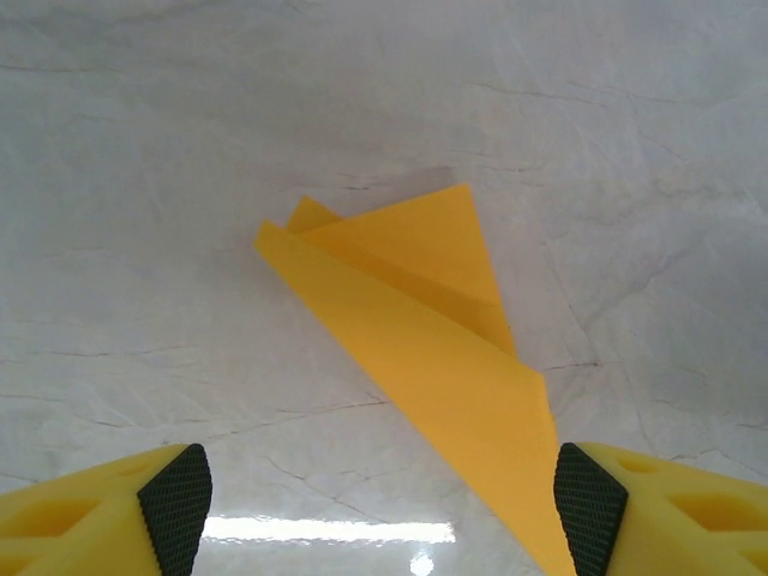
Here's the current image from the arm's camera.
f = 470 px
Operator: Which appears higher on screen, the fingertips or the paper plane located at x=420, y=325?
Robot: The paper plane located at x=420, y=325.
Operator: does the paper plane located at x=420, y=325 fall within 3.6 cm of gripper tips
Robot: No.
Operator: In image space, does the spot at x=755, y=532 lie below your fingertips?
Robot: Yes.
